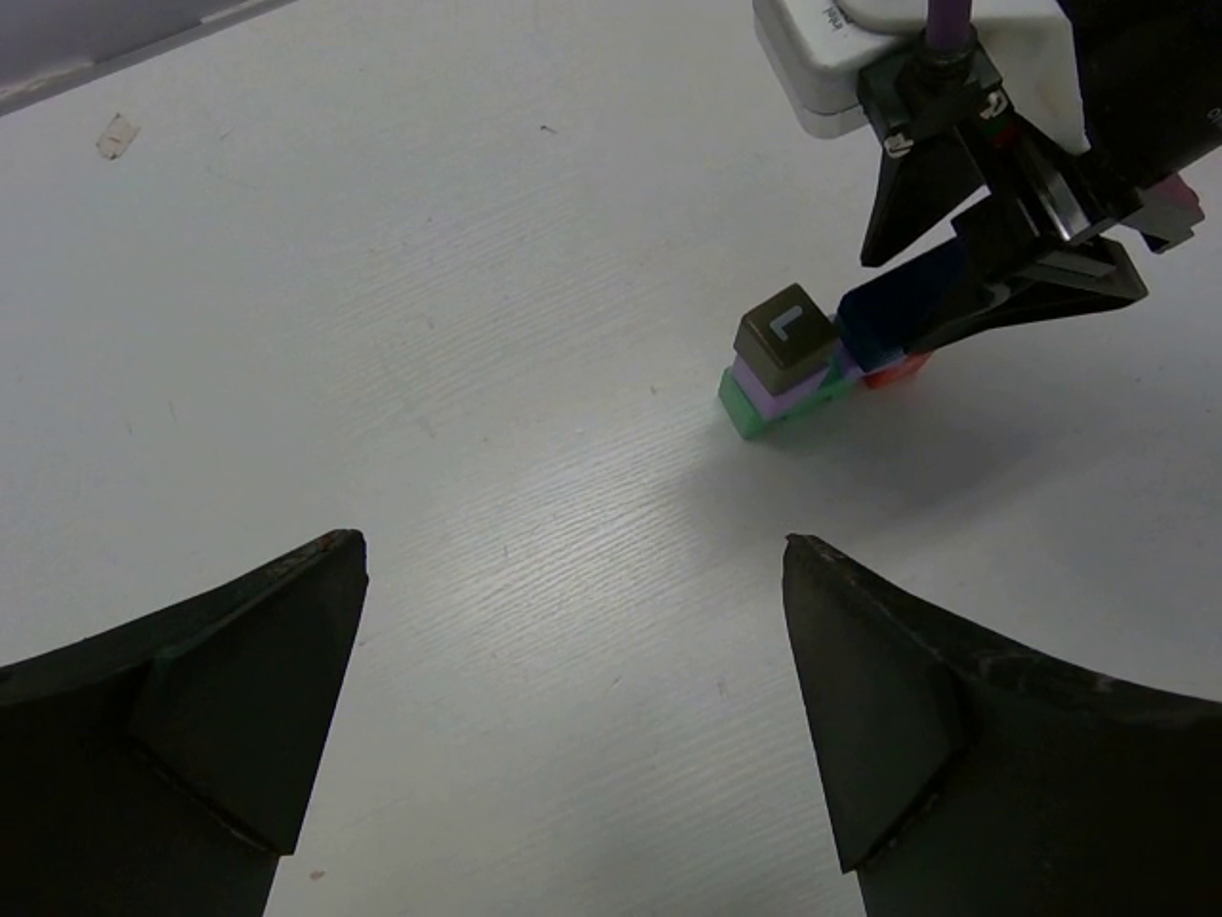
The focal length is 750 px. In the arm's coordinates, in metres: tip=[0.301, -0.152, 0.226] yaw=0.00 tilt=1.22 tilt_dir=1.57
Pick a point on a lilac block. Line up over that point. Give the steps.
Lilac block: pixel (770, 405)
Spot straight below the gripper: (596, 651)
Error right in the picture ≈ 0.079 m
Error up in the picture ≈ 0.102 m
Picture right, in the arm's axes = (cos(yaw), sin(yaw)) = (cos(0.00), sin(0.00)) = (1.000, 0.000)
Picture up, in the arm's axes = (-sin(yaw), cos(yaw)) = (0.000, 1.000)
Move = error right × picture right + error up × picture up = 0.079 × (1.000, 0.000) + 0.102 × (0.000, 1.000) = (0.079, 0.102) m
Target = tip + move = (0.301, -0.152) + (0.079, 0.102) = (0.380, -0.050) m
Distance to move = √(0.079² + 0.102²) = 0.129 m
Lined up already (within 0.02 m)? 0.129 ≥ 0.02, so no
